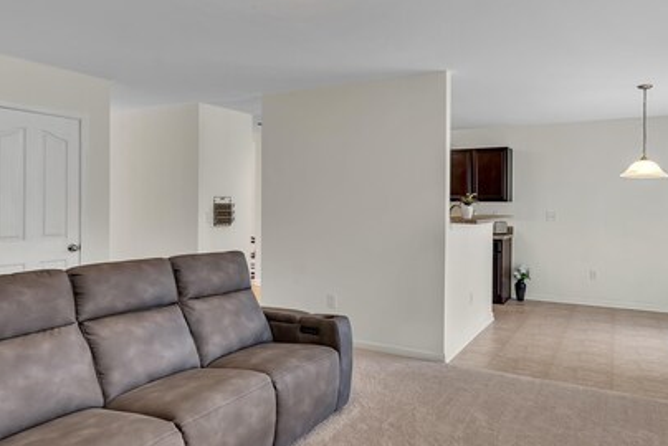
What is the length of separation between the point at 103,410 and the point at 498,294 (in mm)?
5302

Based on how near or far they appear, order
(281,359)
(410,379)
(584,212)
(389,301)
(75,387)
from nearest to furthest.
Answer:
(75,387), (281,359), (410,379), (389,301), (584,212)

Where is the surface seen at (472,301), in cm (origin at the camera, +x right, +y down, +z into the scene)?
(137, 77, 486)

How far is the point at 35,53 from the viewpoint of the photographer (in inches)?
153

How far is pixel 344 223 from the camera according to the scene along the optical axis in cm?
460

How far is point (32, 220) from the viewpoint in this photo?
165 inches

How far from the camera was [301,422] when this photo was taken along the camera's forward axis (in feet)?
8.89

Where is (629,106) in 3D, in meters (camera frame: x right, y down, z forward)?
(3.27, -1.29, 5.26)

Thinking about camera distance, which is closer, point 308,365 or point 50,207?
point 308,365

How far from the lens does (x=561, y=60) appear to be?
3643mm

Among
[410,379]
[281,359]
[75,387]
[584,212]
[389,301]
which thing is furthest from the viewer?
[584,212]

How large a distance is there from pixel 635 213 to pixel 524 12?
4381 mm

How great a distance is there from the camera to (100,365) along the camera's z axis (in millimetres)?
2375

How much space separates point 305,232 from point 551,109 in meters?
3.21

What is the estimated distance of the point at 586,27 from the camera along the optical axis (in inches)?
116

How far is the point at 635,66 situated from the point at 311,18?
2.63 meters

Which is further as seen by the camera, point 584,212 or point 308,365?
point 584,212

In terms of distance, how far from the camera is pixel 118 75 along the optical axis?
14.7 feet

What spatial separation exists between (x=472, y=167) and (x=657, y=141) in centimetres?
229

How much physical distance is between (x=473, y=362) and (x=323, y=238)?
1.73m

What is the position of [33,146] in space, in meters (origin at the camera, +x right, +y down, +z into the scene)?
(-2.41, -0.63, 4.20)

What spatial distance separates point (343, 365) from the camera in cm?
309

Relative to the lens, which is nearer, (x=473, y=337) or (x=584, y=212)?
(x=473, y=337)
